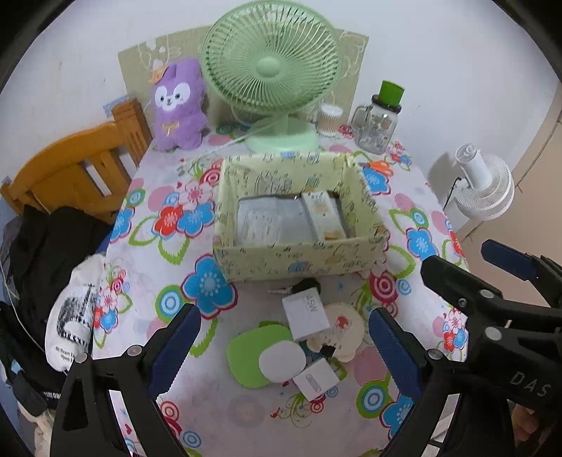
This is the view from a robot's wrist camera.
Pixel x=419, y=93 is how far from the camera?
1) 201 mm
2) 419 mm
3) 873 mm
2

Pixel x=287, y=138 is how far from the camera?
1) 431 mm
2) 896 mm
1

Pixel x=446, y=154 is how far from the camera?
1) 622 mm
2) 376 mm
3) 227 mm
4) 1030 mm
1

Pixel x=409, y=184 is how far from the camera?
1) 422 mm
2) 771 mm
1

